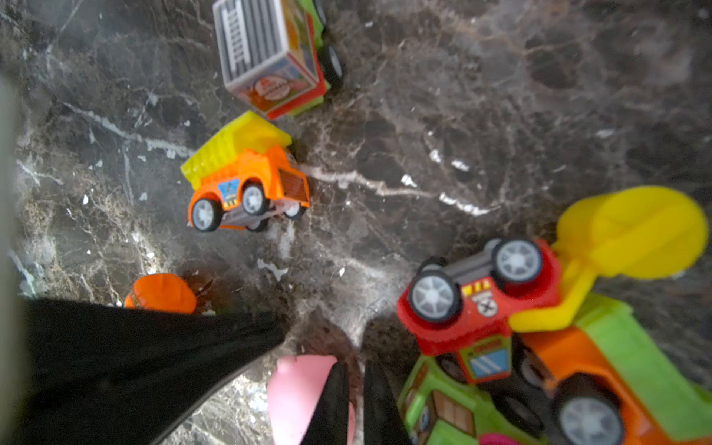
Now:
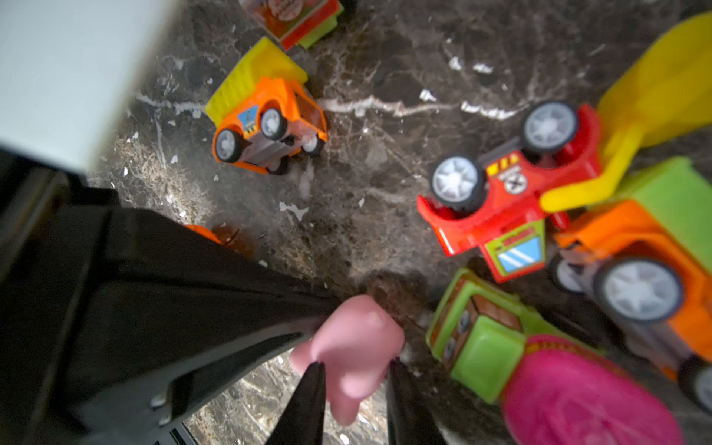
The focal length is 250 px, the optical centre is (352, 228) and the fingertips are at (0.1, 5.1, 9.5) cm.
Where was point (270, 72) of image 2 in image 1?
[254, 140]
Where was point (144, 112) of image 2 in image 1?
[111, 141]
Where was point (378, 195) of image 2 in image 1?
[358, 267]
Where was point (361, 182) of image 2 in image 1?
[342, 252]
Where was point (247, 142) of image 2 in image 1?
[227, 212]
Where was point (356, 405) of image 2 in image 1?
out of view
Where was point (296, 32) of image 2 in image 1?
[282, 107]
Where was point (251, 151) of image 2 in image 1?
[230, 217]
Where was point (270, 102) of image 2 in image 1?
[252, 178]
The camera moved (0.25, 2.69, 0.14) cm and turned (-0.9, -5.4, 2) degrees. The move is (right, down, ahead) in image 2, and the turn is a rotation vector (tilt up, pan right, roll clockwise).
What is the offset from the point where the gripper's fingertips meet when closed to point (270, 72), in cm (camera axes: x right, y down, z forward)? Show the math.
In image 1: (254, 140)
Lens distortion: small
With the camera's turn undone = (254, 140) rotated by (0.9, 5.4, -2) degrees = (277, 141)
Shift in y = 141 - 72 = 69 px
Pixels from centre = 141 - 228 = -87 px
Depth = (focal length * move down - pixels from centre * move ahead) / shift = (250 * 2.69 - (-87) * 0.14) / 69 = (672.5 - (-12.18)) / 69 = 684.68 / 69 = 9.9 cm
Right of the camera: about -3.2 cm
Down from the camera: about -5.8 cm
Offset = (right, down, depth) - fingertips = (-3.2, -5.8, 9.9) - (0.1, 5.1, 9.5) = (-3.3, -10.9, 0.4) cm
Would the fingertips close on that exact spot? no
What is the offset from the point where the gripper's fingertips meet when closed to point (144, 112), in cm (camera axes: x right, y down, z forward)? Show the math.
In image 1: (111, 141)
Lens distortion: small
With the camera's turn undone = (111, 141) rotated by (0.9, 5.4, -2) degrees = (149, 151)
Shift in y = 151 - 112 = 39 px
Pixels from centre = 151 - 228 = -77 px
Depth = (focal length * move down - pixels from centre * move ahead) / shift = (250 * 2.69 - (-77) * 0.14) / 39 = (672.5 - (-10.78)) / 39 = 683.28 / 39 = 17.5 cm
Right of the camera: about -14.6 cm
Down from the camera: about -7.6 cm
Offset = (right, down, depth) - fingertips = (-14.6, -7.6, 17.5) - (0.1, 5.1, 9.5) = (-14.7, -12.7, 8.0) cm
Would the fingertips close on that exact spot? no
